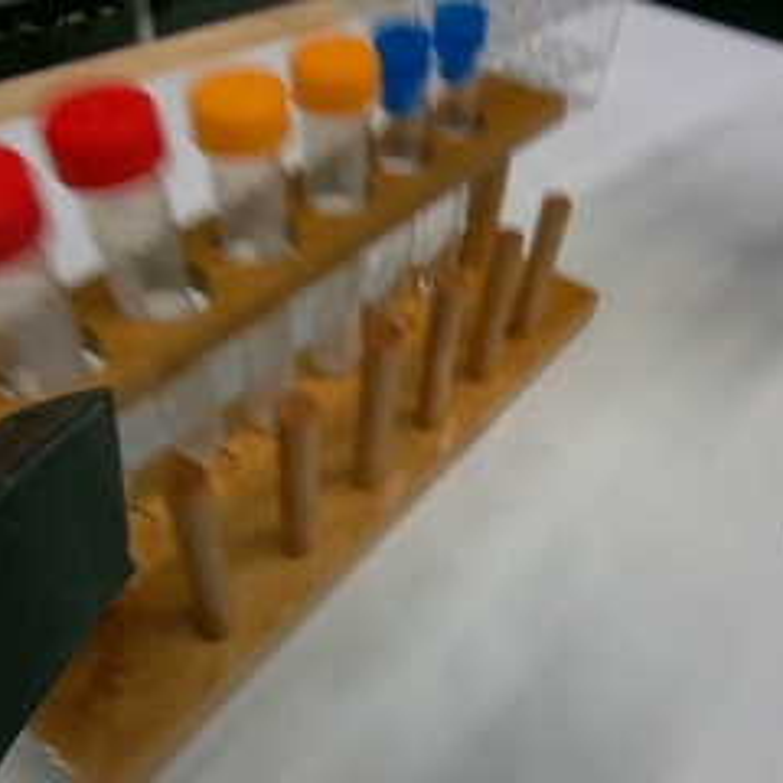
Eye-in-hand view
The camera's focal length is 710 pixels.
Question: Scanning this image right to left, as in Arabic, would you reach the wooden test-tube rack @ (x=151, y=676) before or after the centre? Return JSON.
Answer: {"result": "after"}

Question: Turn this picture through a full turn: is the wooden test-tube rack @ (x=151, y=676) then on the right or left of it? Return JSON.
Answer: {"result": "left"}

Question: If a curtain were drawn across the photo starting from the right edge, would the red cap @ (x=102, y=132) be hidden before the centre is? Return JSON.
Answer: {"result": "no"}

